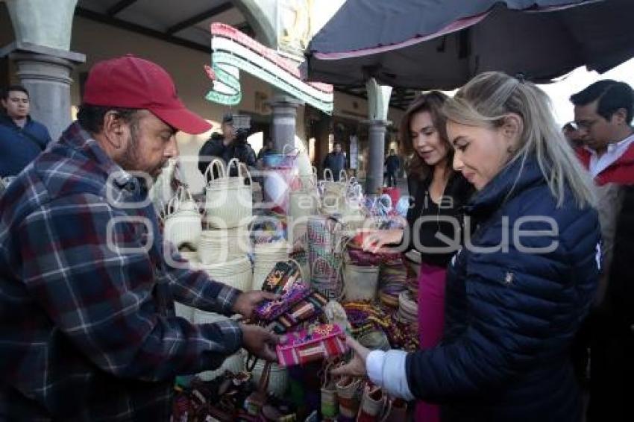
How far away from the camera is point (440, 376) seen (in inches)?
38.0

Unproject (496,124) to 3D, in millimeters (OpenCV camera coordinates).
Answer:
(483, -234, 1011)

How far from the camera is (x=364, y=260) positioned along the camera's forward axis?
2500 millimetres

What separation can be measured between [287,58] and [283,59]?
0.17 m

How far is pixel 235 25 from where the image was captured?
8.27m

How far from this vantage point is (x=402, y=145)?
7.39ft

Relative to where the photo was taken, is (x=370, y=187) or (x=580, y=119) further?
(x=370, y=187)

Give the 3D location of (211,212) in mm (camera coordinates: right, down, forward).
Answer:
(-772, 14, 2748)

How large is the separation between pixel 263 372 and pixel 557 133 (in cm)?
151

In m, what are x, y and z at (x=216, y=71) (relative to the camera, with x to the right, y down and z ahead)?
(-1.40, -1.94, 5.24)

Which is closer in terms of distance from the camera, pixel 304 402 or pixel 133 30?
pixel 304 402

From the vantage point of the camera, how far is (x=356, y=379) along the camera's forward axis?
1851mm

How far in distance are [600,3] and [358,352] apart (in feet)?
7.45

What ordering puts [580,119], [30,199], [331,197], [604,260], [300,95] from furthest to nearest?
[300,95], [331,197], [580,119], [604,260], [30,199]

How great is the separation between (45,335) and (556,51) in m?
3.30

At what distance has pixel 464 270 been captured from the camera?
1.09m

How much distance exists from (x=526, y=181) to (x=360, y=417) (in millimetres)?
1299

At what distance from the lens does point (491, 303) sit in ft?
2.92

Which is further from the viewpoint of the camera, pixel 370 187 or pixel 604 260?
pixel 370 187

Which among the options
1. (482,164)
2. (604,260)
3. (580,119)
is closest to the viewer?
(482,164)

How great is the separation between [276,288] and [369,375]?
23.1 inches

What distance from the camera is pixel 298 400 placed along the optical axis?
2.07 meters

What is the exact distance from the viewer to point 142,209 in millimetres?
1091
